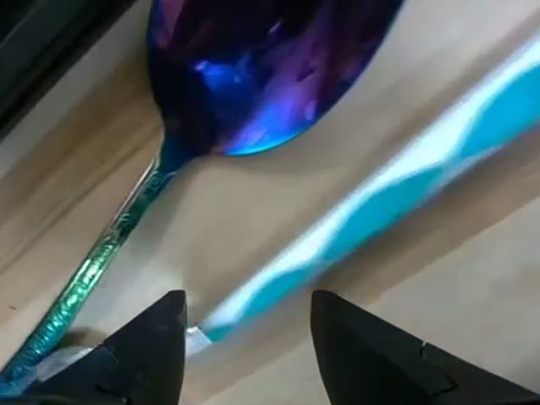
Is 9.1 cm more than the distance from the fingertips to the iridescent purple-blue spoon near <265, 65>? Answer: yes
